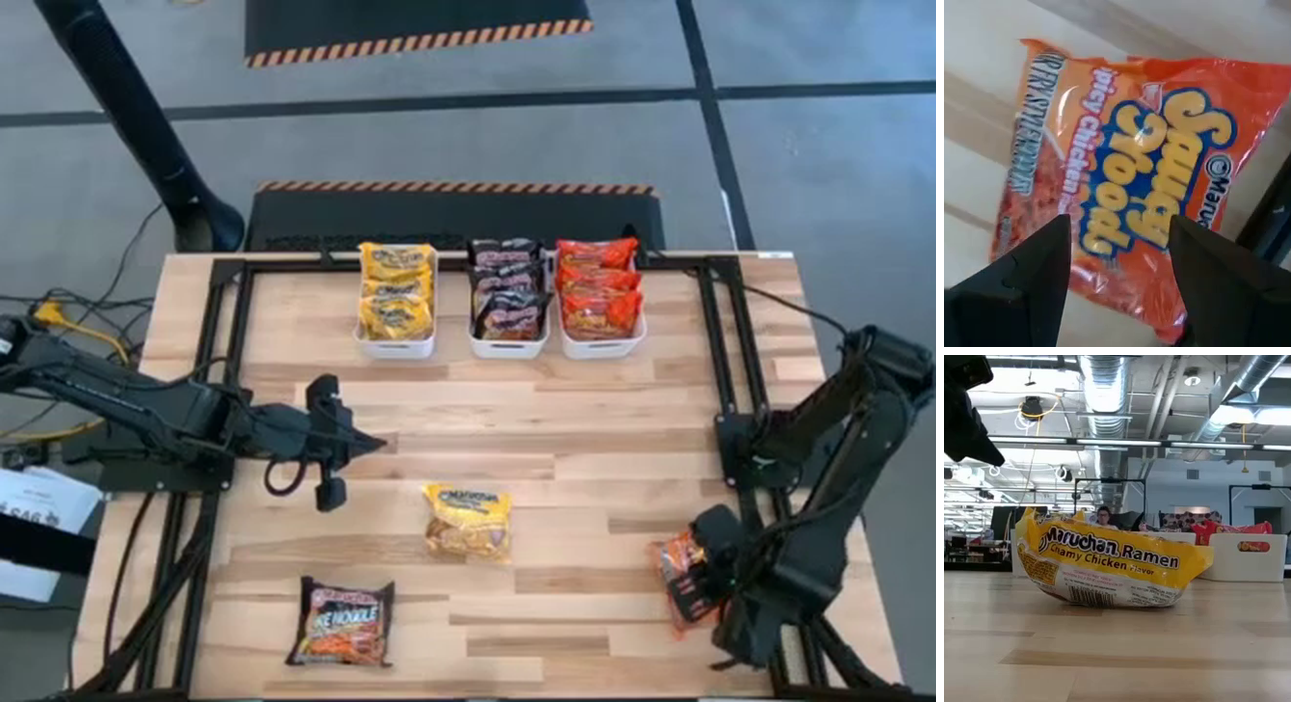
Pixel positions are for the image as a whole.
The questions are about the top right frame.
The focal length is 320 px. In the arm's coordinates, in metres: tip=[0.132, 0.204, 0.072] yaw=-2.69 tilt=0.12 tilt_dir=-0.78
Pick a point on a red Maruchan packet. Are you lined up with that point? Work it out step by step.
Red Maruchan packet: at (1141, 168)
Spot straight below the gripper: (1121, 196)
Offset right in the image ~ 0.010 m
Offset up in the image ~ 0.013 m
Image right, in the arm's axes = (cos(yaw), sin(yaw)) = (cos(-2.69), sin(-2.69)) = (-0.900, -0.436)
Image up, in the arm's axes = (-sin(yaw), cos(yaw)) = (0.436, -0.900)
Move = offset right * image right + offset up * image up = 0.010 * (-0.900, -0.436) + 0.013 * (0.436, -0.900) = (-0.003, -0.016) m
Target = tip + move = (0.132, 0.204) + (-0.003, -0.016) = (0.129, 0.188) m
Length of the move = sqrt((-0.003)**2 + (-0.016)**2) = 0.016 m
Lined up (within 0.02 m)? 0.016 < 0.02, so yes
